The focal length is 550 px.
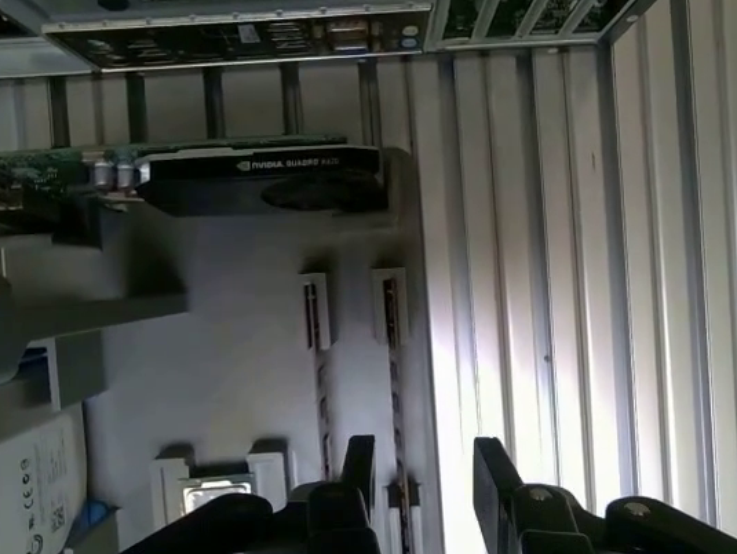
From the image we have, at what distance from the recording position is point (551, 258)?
0.271m

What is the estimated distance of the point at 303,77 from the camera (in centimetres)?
27.3

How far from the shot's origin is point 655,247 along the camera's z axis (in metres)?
0.271

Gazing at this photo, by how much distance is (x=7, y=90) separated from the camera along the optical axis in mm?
279

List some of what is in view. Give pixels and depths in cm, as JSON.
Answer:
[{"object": "grey parts tray", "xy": [223, 361], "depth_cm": 27.1}, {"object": "dark expansion card", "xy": [265, 179], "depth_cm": 20.0}]

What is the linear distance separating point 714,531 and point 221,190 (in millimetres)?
184

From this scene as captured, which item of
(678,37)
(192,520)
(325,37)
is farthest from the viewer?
(678,37)

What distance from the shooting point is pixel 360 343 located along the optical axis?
27.0 cm

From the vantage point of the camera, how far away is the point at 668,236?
0.270m

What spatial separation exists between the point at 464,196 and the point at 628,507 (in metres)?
0.185

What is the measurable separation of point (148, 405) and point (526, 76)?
0.821 feet

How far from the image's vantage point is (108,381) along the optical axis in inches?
10.71

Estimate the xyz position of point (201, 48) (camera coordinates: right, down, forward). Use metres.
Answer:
(-0.075, -0.103, 0.249)

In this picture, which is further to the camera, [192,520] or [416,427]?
[416,427]

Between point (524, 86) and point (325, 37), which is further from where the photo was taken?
point (524, 86)

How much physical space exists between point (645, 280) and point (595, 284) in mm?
26

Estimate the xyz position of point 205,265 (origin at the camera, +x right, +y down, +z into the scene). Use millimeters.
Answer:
(-80, -6, 270)

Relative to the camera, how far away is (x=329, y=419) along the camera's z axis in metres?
0.271
